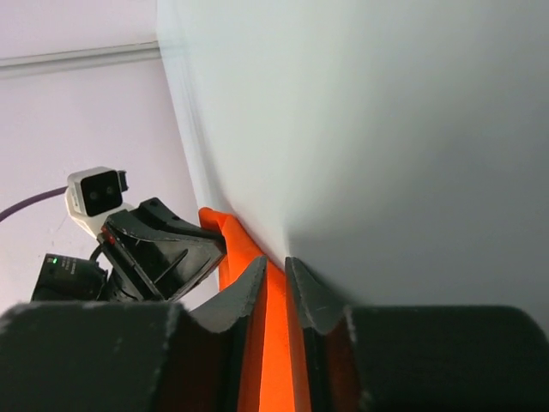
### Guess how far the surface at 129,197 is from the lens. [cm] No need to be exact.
The camera is 77 centimeters from the surface at 129,197.

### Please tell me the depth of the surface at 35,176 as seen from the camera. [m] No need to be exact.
Looks like 0.69 meters.

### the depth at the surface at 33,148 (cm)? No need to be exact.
67 centimeters, roughly.

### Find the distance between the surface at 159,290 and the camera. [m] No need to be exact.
Close to 0.31 meters.

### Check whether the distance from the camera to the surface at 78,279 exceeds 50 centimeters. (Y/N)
N.

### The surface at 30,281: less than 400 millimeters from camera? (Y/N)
N.

